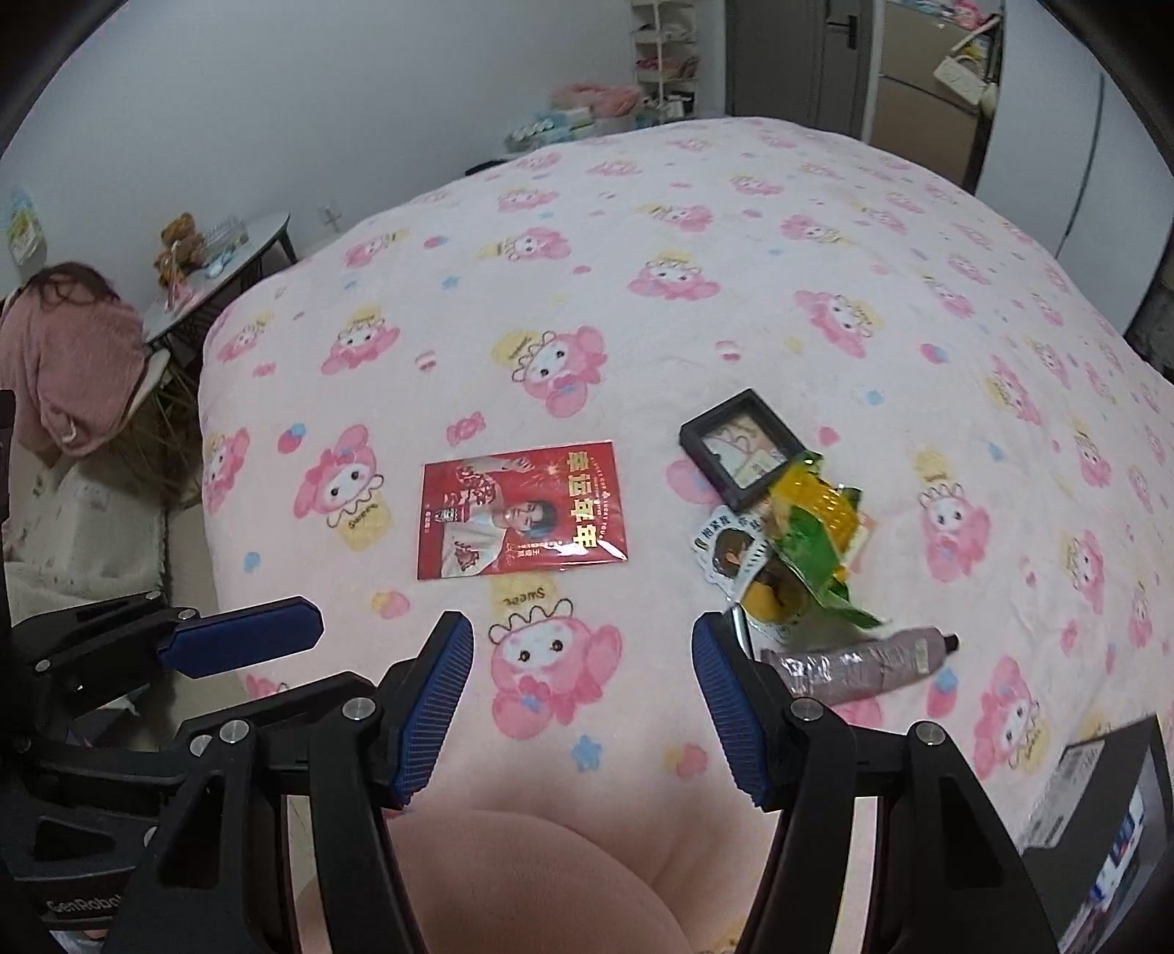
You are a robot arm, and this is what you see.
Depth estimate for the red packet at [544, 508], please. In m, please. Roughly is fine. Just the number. 0.30
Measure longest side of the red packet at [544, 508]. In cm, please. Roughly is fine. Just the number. 14
